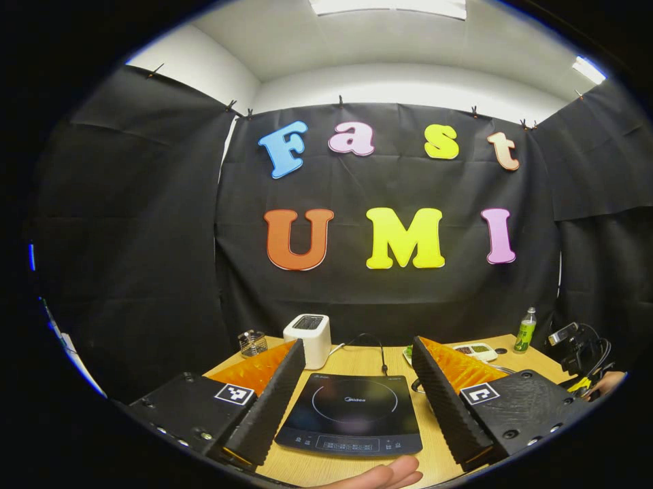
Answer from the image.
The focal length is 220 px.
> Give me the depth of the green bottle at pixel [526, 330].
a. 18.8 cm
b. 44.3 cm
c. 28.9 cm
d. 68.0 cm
b
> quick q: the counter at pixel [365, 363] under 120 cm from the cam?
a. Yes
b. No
a
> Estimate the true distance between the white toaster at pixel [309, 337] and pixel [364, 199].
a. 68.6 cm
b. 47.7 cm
a
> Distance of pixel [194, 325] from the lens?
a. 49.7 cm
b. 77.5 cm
b
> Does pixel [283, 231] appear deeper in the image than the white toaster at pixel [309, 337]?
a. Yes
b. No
a
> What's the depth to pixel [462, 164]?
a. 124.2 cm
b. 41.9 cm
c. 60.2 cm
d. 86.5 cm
d
